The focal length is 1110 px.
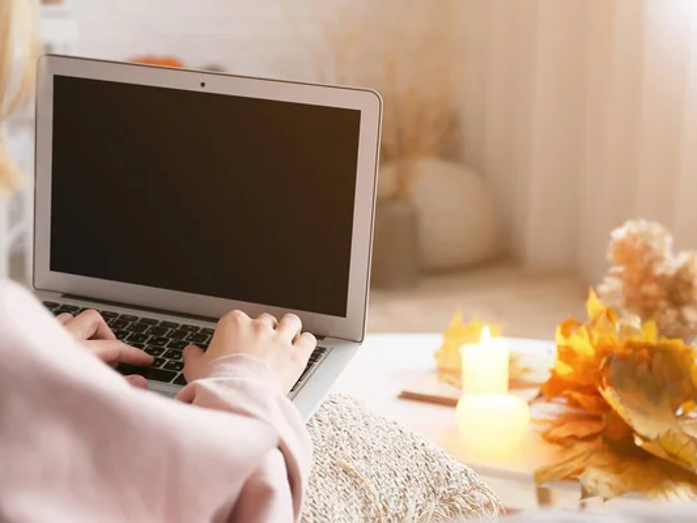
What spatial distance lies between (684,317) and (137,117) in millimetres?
730

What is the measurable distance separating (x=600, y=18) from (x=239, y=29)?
1.07m

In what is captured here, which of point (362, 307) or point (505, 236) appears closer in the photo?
point (362, 307)

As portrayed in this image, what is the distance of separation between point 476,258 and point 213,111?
2187mm

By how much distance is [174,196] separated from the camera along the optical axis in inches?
45.5

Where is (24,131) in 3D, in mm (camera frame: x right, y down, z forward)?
(-827, -332, 2808)

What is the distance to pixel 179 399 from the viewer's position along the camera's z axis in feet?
2.50

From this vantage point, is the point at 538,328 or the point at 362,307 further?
the point at 538,328

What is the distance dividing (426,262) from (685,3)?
0.99 metres

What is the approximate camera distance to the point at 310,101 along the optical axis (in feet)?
3.58

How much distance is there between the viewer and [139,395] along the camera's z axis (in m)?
0.58

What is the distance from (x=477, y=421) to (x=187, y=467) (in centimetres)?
68

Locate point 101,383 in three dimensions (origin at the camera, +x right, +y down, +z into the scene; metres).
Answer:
(-0.13, 0.06, 0.57)

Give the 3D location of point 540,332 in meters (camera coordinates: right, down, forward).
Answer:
(0.50, 0.18, 2.86)

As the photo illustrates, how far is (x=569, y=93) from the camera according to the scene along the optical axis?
315cm

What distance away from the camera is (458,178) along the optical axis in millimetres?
3194

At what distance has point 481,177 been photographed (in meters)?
3.37

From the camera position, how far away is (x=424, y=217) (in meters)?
3.14

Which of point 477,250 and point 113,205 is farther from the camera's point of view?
point 477,250

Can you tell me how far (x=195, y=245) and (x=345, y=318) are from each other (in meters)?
0.18

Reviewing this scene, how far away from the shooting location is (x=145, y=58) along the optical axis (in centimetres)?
313
